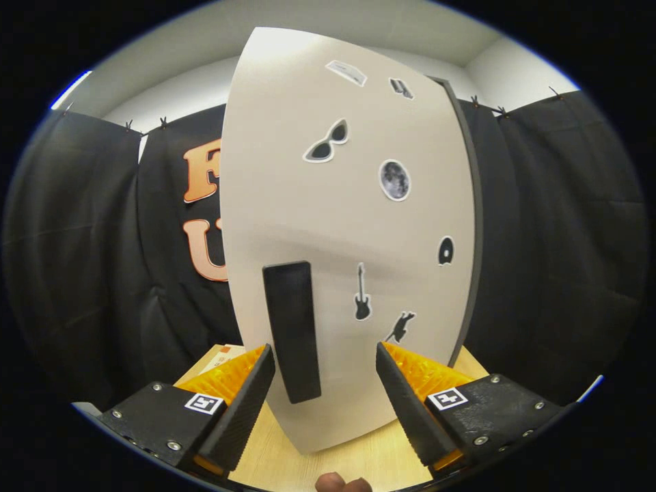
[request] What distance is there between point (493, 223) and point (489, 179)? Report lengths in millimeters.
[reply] ~233 millimeters
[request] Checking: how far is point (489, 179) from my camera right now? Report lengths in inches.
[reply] ~30.5 inches
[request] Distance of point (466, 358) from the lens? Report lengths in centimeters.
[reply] ~58.5 centimeters
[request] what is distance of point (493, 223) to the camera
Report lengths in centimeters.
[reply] ~79.2 centimeters
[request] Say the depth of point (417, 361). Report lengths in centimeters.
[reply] ~10.9 centimeters
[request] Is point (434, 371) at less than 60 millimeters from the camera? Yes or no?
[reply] No
